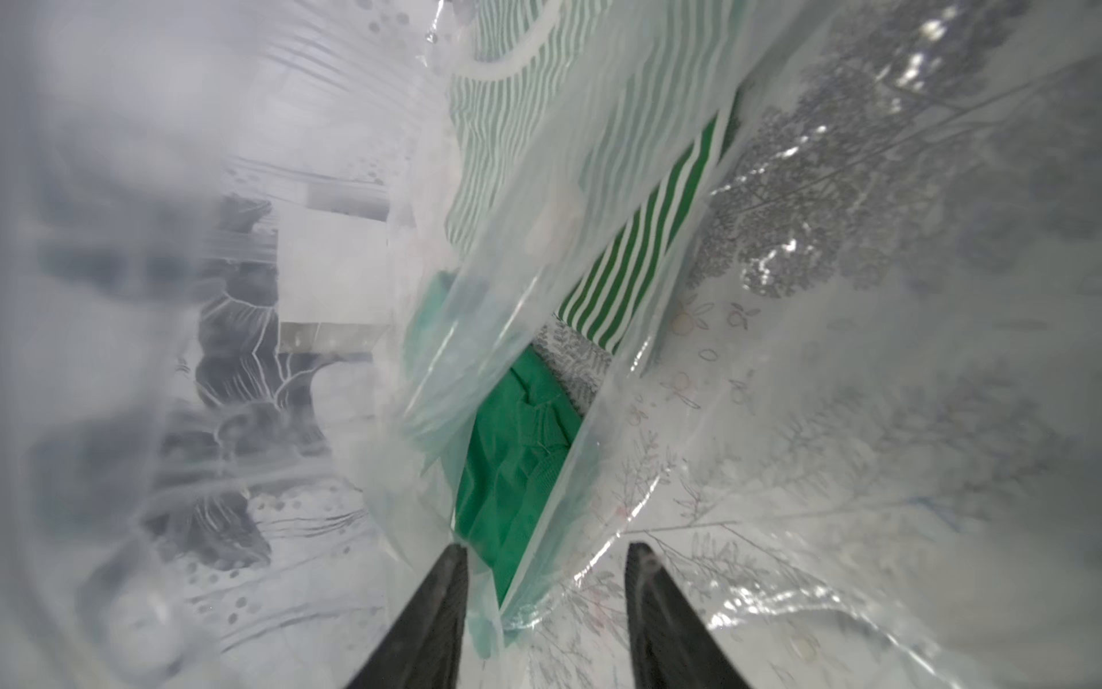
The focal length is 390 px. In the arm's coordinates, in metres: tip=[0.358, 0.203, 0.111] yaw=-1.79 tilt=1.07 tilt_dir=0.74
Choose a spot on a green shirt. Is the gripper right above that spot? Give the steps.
Green shirt: pixel (513, 453)
Spot straight below the gripper: (755, 497)
Error right in the image ≈ -0.174 m
Error up in the image ≈ -0.011 m (measured in the arm's xy plane; from this camera angle, the point appears above the landing spot)
Image right, in the arm's axes = (cos(yaw), sin(yaw)) = (cos(-1.79), sin(-1.79)) = (-0.217, -0.976)
Image up, in the arm's axes = (-sin(yaw), cos(yaw)) = (0.976, -0.217)
Move = error right · image right + error up · image up = -0.174 · (-0.217, -0.976) + (-0.011) · (0.976, -0.217) = (0.027, 0.172) m
New position = tip + move = (0.358, 0.203) + (0.027, 0.172) = (0.385, 0.375) m
Length of the move = √(0.027² + 0.172²) = 0.174 m
Lined up (within 0.02 m)? 0.174 ≥ 0.02, so no
